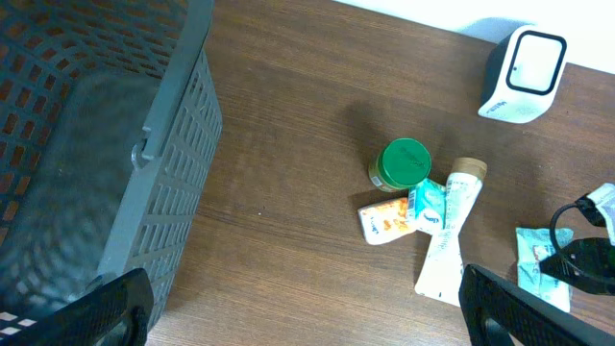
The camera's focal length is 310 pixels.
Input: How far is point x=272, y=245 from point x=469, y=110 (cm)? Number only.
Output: 39.6
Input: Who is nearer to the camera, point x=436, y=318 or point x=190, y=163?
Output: point x=190, y=163
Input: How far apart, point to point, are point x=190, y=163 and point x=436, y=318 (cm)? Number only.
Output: 41.5
